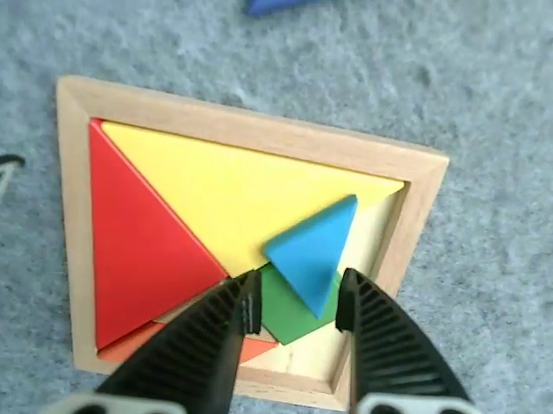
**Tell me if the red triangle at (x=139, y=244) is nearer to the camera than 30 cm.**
Yes

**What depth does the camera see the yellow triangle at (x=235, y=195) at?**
I'd say 13.5 cm.

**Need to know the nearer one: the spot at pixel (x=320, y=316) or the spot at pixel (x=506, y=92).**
It's the spot at pixel (x=506, y=92).

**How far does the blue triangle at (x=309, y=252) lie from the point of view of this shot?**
Roughly 13.9 cm from the viewpoint.

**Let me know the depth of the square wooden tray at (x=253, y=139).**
Close to 12.7 cm.

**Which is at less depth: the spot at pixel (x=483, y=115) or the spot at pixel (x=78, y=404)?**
That would be the spot at pixel (x=78, y=404).

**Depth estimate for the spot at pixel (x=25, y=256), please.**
Approximately 16.2 cm.

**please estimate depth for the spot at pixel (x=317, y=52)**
Roughly 12.2 cm from the viewpoint.

